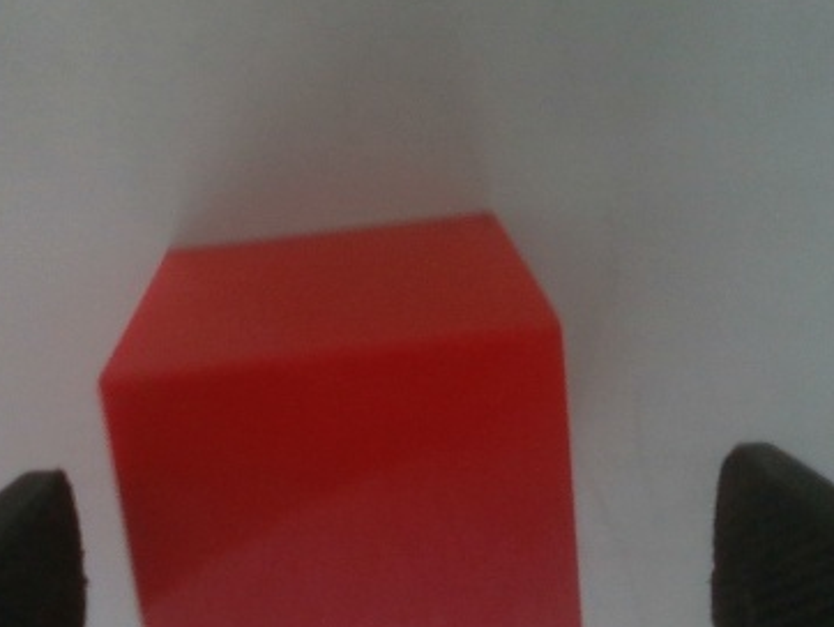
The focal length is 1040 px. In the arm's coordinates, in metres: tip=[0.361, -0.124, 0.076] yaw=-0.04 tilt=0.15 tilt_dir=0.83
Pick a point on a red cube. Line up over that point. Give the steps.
Red cube: pixel (337, 446)
Spot straight below the gripper: (407, 546)
Error right in the picture ≈ -0.008 m
Error up in the picture ≈ 0.014 m
Picture right, in the arm's axes = (cos(yaw), sin(yaw)) = (cos(-0.04), sin(-0.04)) = (0.999, -0.040)
Picture up, in the arm's axes = (-sin(yaw), cos(yaw)) = (0.040, 0.999)
Move = error right * picture right + error up * picture up = -0.008 * (0.999, -0.040) + 0.014 * (0.040, 0.999) = (-0.007, 0.014) m
New position = tip + move = (0.361, -0.124) + (-0.007, 0.014) = (0.354, -0.110) m
Length of the move = sqrt((-0.007)^2 + 0.014^2) = 0.016 m
Already lined up (within 0.02 m)? 0.016 < 0.02, so yes
